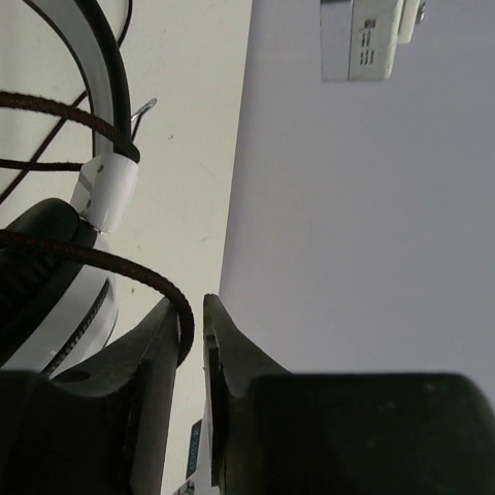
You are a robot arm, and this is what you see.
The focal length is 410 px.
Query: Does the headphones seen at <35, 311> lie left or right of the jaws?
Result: left
